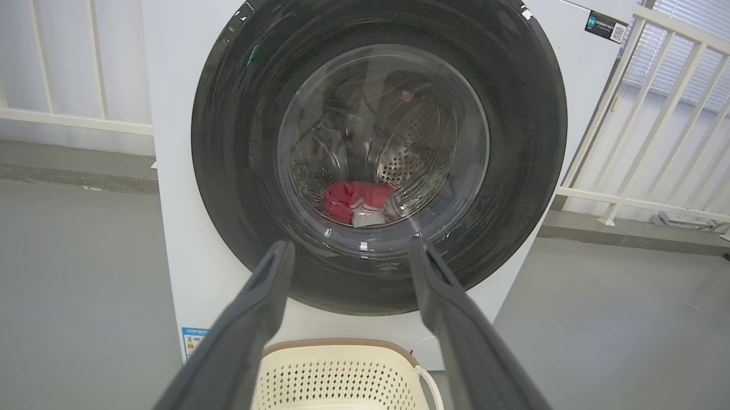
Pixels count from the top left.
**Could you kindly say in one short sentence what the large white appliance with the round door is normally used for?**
It is normally used for washing clothes.

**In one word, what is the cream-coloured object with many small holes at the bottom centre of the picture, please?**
Basket

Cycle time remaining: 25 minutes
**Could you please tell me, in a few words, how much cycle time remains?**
25 minutes

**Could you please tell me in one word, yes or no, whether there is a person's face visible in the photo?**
No

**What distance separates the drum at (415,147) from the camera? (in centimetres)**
Approximately 48.1 centimetres.

